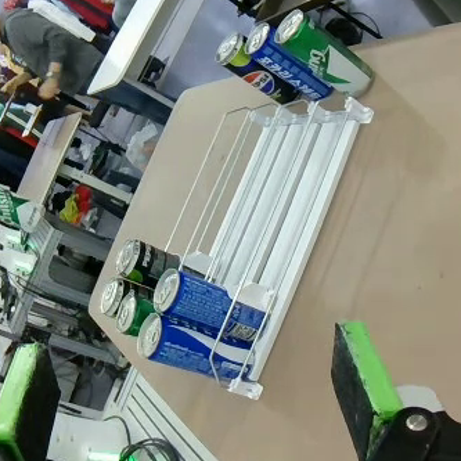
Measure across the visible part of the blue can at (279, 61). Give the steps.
Real size ≈ 13.6 cm
Endpoints: (250, 32), (319, 99)
Apparent size = √((319 − 250)² + (99 − 32)²) = 96 px
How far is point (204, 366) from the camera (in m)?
0.553
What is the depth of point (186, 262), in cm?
72.5
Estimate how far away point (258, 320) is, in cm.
58.8
